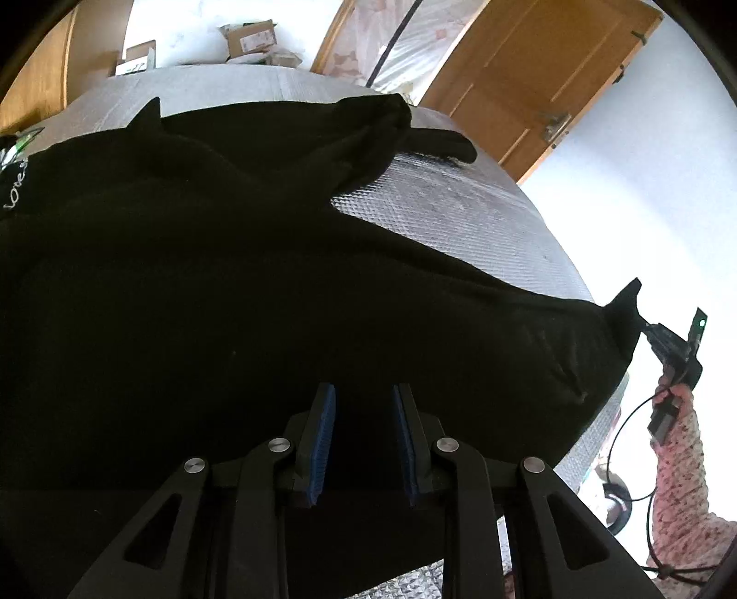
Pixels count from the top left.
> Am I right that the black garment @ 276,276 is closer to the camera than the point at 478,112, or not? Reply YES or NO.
YES
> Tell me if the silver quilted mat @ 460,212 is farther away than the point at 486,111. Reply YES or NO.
NO
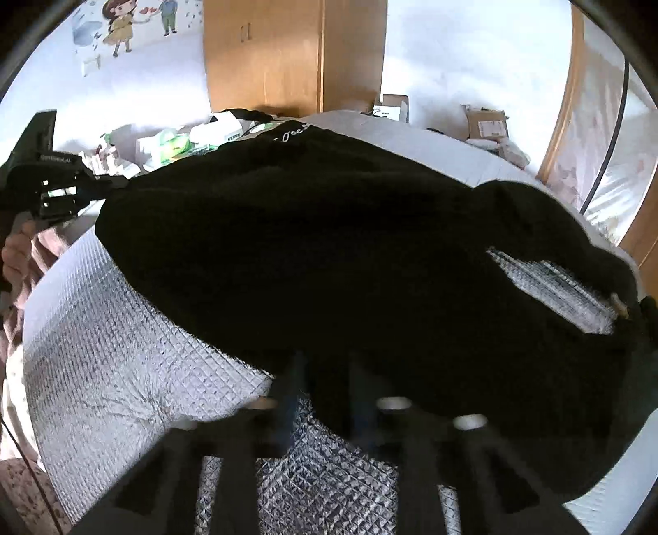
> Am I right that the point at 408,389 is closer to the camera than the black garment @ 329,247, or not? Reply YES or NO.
YES
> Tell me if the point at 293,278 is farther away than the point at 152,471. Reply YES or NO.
YES
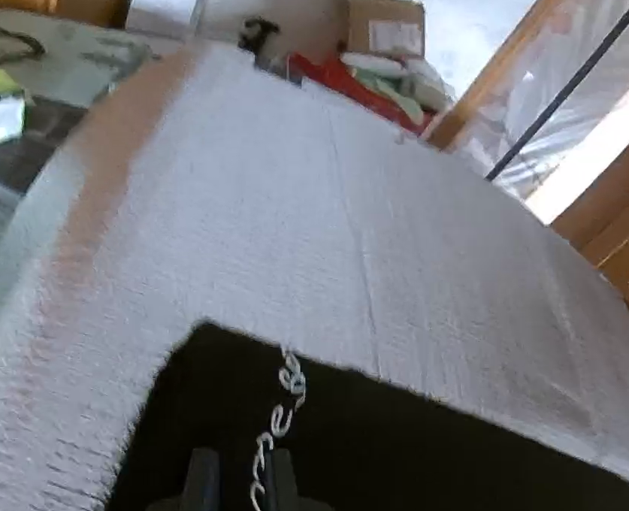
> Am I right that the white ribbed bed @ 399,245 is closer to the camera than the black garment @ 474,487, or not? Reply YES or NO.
NO
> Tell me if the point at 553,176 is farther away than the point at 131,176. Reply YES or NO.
YES
